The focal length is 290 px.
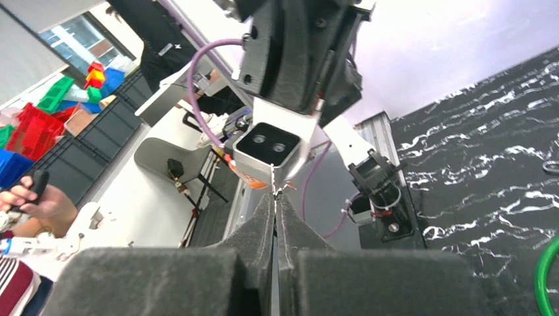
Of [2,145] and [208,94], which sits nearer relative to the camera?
[208,94]

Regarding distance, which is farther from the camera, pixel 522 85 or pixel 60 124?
pixel 60 124

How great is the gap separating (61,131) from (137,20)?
1.734 m

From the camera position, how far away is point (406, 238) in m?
0.557

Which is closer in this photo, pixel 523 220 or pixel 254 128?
pixel 254 128

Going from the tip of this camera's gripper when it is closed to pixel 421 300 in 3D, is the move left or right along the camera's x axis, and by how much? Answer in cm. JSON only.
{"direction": "right", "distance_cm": 1.7}

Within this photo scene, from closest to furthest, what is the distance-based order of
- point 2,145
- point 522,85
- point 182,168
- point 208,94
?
point 522,85 < point 208,94 < point 2,145 < point 182,168

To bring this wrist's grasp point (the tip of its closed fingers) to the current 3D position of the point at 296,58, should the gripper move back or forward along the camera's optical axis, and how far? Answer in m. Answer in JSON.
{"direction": "forward", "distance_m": 0.042}

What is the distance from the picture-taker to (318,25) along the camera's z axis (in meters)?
0.198

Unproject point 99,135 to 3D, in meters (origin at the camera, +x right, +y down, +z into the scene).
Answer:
(-1.399, -0.200, 2.202)

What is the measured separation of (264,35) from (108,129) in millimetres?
2493

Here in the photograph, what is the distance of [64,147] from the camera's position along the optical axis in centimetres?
196.4

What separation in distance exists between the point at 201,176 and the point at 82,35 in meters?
1.893

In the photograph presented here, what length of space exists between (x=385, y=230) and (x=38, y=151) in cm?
224.2

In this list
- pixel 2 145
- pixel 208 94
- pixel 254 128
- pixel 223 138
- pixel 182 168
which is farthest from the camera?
pixel 182 168

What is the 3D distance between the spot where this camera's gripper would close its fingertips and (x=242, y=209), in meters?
0.841

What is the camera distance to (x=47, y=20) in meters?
2.575

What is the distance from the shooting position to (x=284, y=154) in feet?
0.697

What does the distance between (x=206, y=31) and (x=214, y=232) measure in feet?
6.472

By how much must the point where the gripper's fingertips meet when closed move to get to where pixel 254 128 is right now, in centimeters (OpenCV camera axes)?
(-1.9, -4.5, 8.1)

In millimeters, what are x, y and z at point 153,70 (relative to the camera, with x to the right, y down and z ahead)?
(-625, -451, 1410)

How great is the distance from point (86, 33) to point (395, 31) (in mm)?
3273

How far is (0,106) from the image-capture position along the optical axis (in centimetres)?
205.4

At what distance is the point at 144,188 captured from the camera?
2420 mm

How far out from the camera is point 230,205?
2.576 metres

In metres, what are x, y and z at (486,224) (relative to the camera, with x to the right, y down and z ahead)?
(0.354, 0.109, 0.484)

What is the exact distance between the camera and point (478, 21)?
25.78 inches
